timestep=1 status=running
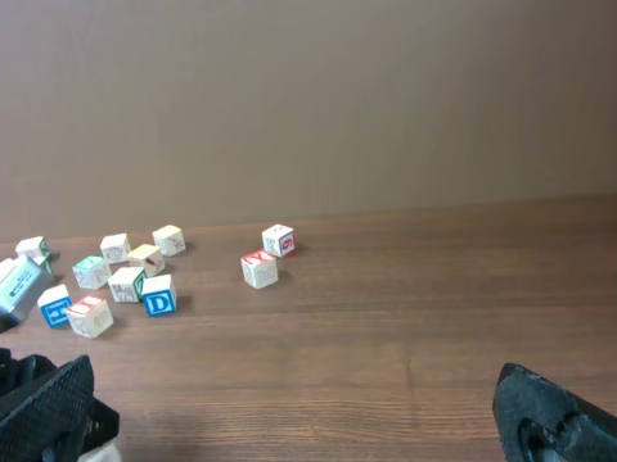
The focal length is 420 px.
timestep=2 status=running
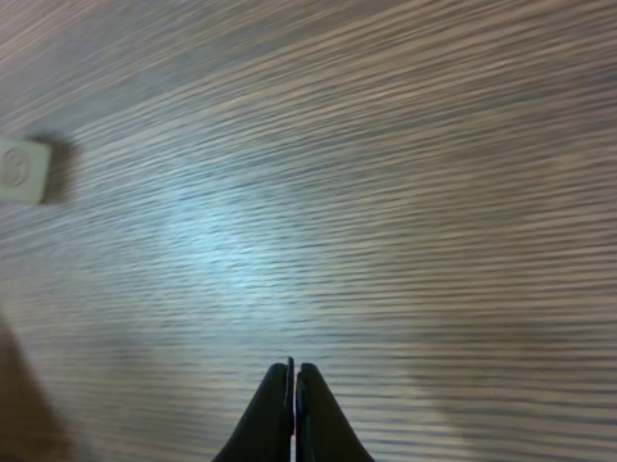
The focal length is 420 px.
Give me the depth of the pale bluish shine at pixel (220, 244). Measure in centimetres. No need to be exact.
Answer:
Close to 15 cm.
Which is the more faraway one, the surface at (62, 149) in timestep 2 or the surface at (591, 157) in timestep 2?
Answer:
The surface at (62, 149) in timestep 2, I'd say.
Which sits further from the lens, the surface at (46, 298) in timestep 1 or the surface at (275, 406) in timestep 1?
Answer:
Probably the surface at (46, 298) in timestep 1.
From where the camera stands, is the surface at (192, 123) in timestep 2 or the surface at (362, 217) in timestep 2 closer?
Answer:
Pretty sure it's the surface at (362, 217) in timestep 2.
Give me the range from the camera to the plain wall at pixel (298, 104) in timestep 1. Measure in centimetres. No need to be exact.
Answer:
That's 56 cm.
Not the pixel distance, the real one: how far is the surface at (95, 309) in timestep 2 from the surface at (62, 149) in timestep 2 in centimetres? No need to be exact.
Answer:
My estimate is 8 cm.
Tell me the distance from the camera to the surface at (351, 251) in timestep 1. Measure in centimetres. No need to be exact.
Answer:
About 52 cm.
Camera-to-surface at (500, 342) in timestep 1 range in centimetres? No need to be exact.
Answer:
The depth is 36 cm.
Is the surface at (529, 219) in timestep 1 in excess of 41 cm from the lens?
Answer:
Yes.
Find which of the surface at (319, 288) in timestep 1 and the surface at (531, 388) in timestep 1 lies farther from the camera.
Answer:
The surface at (319, 288) in timestep 1, I'd say.
